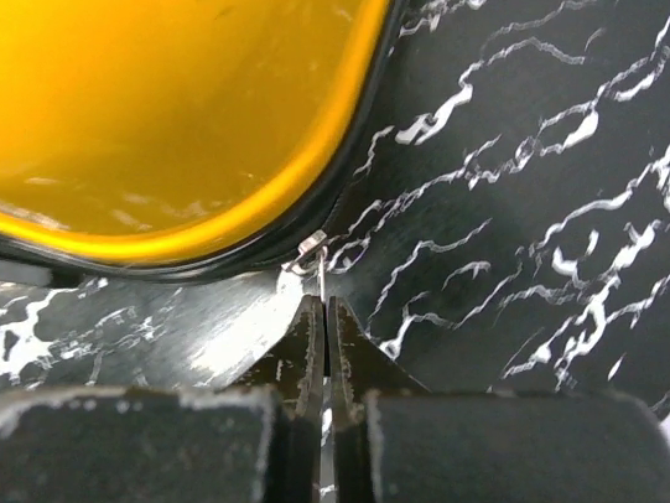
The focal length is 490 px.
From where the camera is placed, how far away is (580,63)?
0.278 m

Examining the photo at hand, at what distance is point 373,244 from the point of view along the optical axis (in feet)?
0.886

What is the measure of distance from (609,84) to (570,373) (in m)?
0.166

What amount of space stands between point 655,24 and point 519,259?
163mm

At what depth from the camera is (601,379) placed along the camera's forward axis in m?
0.260

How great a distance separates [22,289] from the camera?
0.891ft

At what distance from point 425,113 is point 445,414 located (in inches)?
10.38

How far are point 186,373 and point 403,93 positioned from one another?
199 millimetres

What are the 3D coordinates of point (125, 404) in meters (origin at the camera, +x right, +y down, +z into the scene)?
(-0.015, 0.011, 0.034)

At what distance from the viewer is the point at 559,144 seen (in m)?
0.274

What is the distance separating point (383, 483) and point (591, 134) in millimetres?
292

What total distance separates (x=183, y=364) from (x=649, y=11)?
336 mm

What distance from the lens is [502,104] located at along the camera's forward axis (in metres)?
0.277

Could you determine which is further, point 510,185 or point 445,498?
point 510,185

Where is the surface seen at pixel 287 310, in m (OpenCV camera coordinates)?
(-0.026, 0.032, 0.267)

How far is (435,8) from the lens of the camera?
283 millimetres

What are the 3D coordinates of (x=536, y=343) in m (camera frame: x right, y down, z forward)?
(0.110, 0.050, 0.262)

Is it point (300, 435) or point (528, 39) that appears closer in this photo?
point (300, 435)

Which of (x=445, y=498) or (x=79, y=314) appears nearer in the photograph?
(x=445, y=498)

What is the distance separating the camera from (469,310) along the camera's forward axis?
0.870ft

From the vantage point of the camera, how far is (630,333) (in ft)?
0.860
